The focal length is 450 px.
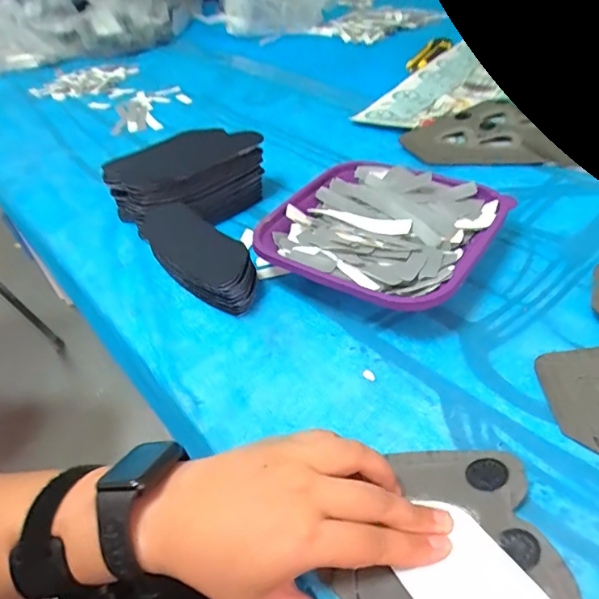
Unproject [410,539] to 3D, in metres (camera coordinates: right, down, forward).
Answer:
(0.056, 0.121, 0.229)

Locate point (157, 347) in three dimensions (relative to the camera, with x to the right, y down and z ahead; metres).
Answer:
(-0.114, 0.038, 0.363)

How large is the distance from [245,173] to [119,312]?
208 millimetres

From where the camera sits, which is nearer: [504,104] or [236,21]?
[504,104]

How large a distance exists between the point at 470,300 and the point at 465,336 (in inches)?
1.65

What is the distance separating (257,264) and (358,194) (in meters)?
0.125

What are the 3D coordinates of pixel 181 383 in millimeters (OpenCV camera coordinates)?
(-89, 63, 340)

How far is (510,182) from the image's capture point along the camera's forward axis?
0.523 meters

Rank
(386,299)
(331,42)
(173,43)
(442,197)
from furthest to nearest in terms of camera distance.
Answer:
(173,43)
(331,42)
(442,197)
(386,299)

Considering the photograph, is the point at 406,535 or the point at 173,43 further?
the point at 173,43

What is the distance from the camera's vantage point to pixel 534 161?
54.2 cm

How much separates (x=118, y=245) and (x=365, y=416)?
0.329m

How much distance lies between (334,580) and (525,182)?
466 millimetres

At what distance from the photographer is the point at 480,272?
0.405 metres

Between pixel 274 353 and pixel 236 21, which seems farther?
pixel 236 21

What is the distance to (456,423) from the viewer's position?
11.77 inches

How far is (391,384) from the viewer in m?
0.325

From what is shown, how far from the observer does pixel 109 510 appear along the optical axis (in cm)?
22.4

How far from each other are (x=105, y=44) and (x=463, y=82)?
2.868ft

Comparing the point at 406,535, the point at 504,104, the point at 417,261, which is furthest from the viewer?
the point at 504,104

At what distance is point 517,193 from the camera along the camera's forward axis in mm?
497

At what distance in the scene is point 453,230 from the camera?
0.411 m

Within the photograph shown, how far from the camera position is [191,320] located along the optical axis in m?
0.393
